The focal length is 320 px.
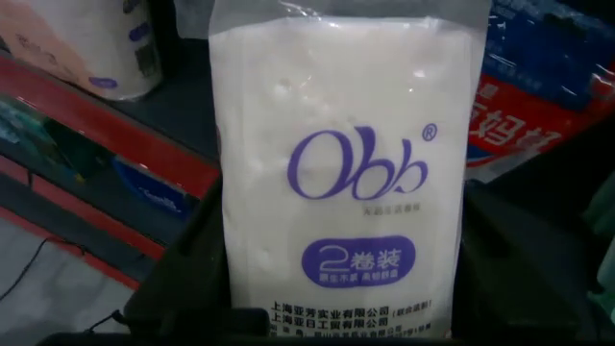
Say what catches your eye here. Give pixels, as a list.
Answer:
- pack (347, 164)

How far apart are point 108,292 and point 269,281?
1.165 meters

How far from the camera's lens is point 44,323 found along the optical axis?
3.069 feet

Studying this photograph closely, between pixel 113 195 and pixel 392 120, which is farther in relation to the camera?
pixel 113 195

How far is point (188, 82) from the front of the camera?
0.374m

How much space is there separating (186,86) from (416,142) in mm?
358

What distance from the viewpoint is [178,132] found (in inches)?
13.09

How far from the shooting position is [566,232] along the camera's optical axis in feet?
1.128

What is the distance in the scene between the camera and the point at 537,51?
23.2 cm

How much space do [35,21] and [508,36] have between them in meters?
0.368

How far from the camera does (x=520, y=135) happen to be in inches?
11.30

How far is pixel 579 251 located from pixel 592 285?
0.113 feet

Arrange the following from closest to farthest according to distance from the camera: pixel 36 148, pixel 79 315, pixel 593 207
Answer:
1. pixel 593 207
2. pixel 36 148
3. pixel 79 315

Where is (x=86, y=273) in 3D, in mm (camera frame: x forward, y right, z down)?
(1014, -715, 324)

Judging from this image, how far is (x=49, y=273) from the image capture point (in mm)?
1001

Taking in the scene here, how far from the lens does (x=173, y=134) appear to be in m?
0.330

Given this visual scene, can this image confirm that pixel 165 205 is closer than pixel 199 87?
No

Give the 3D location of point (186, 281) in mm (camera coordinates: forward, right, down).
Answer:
(69, -26, 24)
